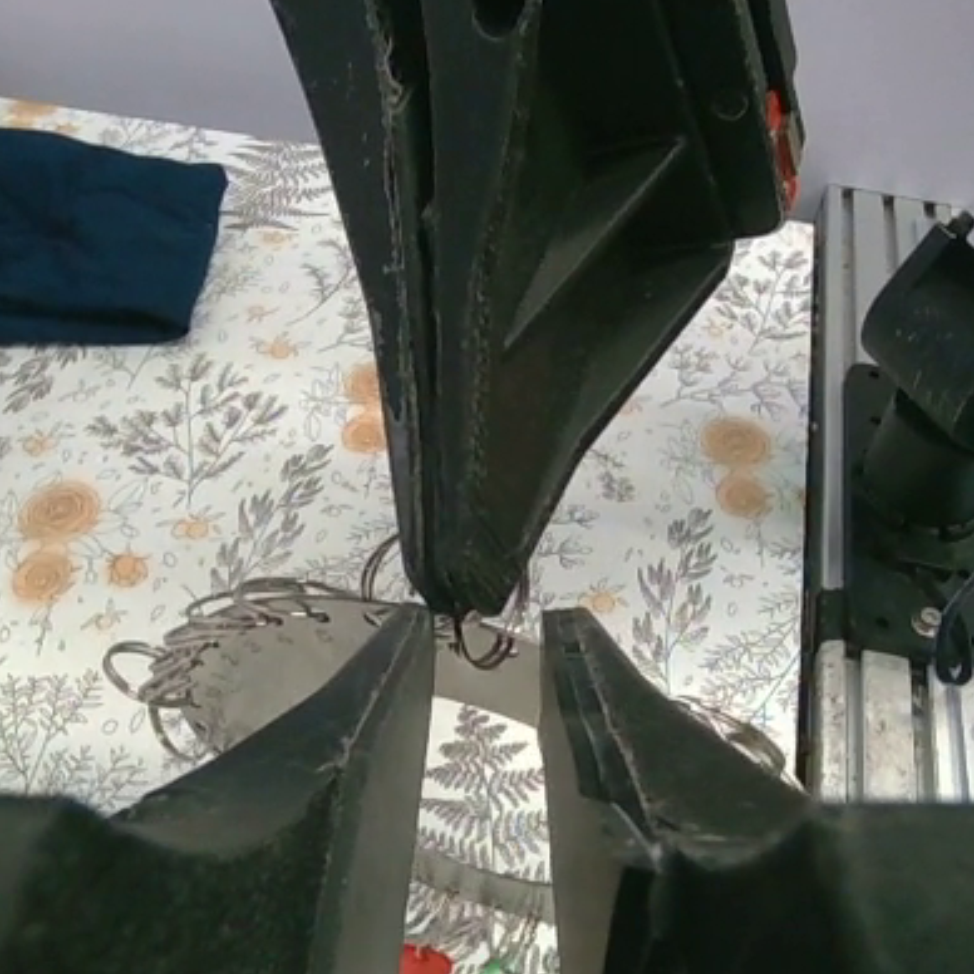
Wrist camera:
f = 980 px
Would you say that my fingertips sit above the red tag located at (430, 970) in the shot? Yes.
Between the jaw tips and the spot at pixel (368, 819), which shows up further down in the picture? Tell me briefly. The spot at pixel (368, 819) is further down in the picture.
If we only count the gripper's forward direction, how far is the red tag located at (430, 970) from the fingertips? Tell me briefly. 0.6 inches along the approach axis.
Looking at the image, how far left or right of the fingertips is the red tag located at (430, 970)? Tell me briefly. My estimate is 0.9 inches left.
